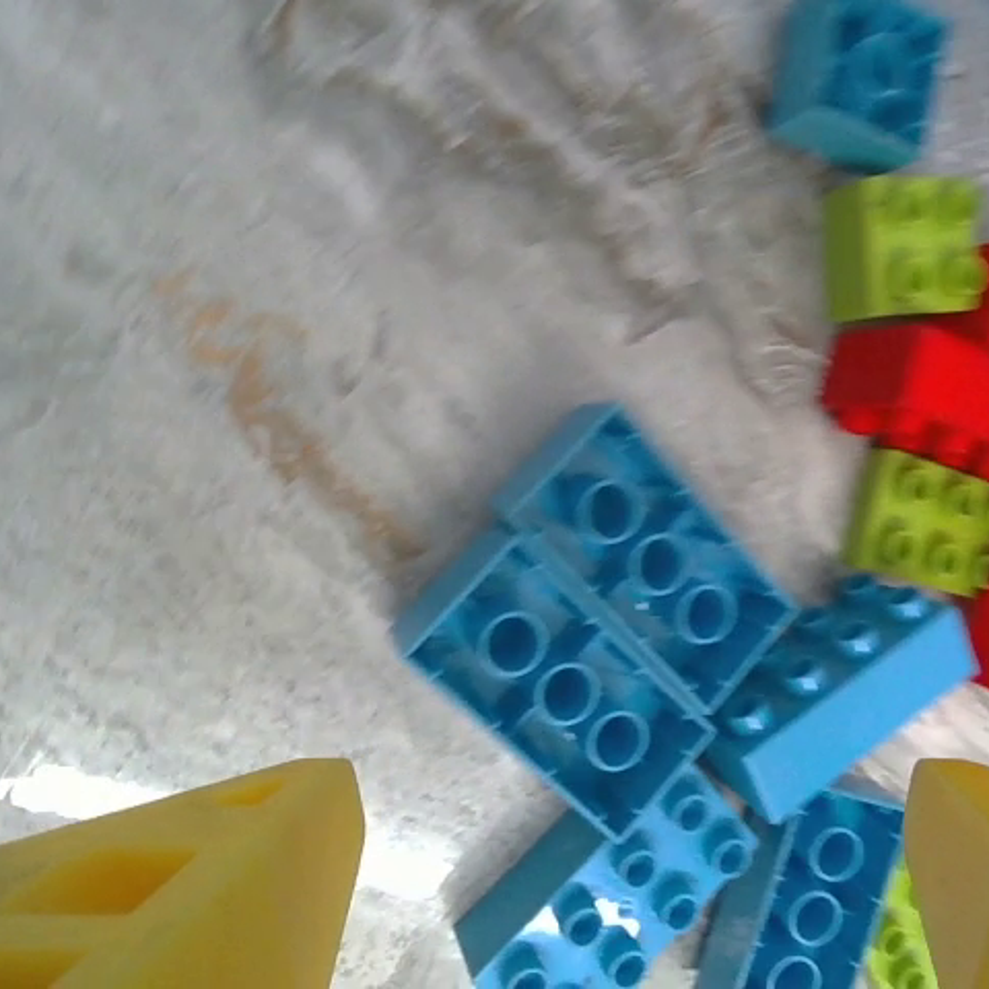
> Suppose someone pokes the lime green lego at [903, 248] so it slides right in the picture; does it go toward the centre or away from the centre of the frame?
away from the centre
> If the image were cropped to keep only x < width / 2, would the red lego at [911, 386] be cut out?
yes
> To bring the lime green lego at [903, 248] toward the blue brick at [664, 575], should the gripper drag it rightward in the image?
no
> As the camera sees it, on which side, right or left, is the red lego at [911, 386] free to be touched without a sideways swipe also catching the blue brick at [664, 575]?
right
